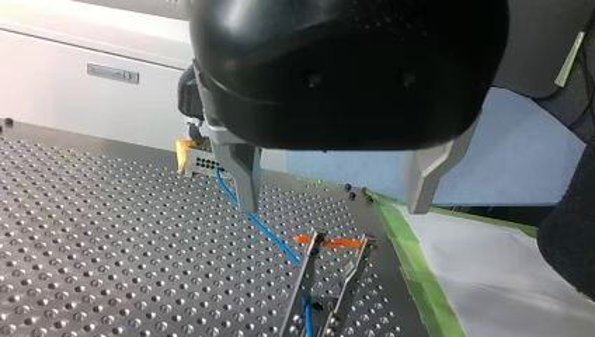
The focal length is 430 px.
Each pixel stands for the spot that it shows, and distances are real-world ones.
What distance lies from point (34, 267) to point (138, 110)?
74.3 cm

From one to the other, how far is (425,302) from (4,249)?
1.317 feet

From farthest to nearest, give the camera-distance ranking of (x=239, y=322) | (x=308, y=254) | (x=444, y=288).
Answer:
(x=444, y=288)
(x=239, y=322)
(x=308, y=254)

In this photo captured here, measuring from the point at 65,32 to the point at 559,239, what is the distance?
105.4 centimetres

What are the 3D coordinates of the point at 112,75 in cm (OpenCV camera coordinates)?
(-43.9, -24.7, 99.3)

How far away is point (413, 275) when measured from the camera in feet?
1.62

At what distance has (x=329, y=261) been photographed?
0.48 m

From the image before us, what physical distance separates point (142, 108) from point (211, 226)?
0.67m

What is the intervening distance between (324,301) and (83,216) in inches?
12.80

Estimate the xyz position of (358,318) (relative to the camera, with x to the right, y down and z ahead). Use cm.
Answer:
(5.3, 12.8, 40.1)

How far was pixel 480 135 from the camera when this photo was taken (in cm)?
87.4

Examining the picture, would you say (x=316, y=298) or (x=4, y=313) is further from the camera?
(x=4, y=313)

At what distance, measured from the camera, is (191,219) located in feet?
1.58

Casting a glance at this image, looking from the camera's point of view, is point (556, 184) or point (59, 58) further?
point (59, 58)

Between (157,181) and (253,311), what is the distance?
245 mm

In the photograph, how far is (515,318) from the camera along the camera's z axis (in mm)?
485

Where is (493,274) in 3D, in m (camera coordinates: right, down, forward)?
(0.252, 0.122, 0.566)

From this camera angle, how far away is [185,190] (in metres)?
0.54

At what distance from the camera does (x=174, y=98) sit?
1.04 m

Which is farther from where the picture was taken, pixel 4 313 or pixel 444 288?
pixel 444 288

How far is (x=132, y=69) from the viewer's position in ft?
3.26

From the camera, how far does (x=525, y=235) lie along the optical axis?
0.72m

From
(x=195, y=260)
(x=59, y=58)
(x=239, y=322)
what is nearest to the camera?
(x=239, y=322)
